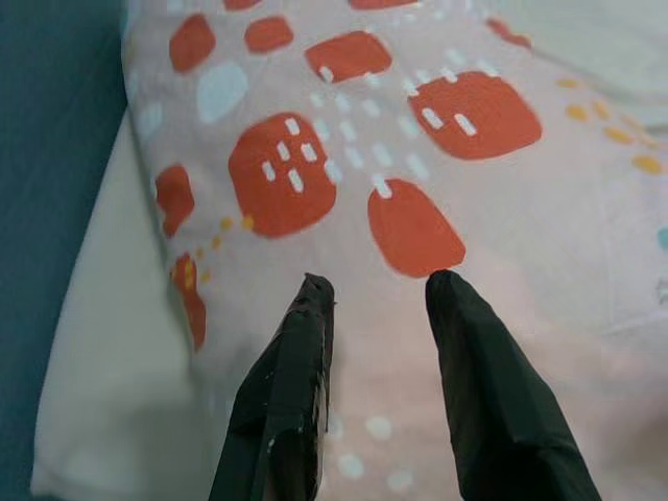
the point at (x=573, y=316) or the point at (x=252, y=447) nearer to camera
the point at (x=252, y=447)
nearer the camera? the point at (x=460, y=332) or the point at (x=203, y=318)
the point at (x=460, y=332)
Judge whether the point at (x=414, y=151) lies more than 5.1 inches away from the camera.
yes
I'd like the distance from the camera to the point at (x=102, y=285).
about 13.9 inches
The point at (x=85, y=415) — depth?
about 12.2 inches
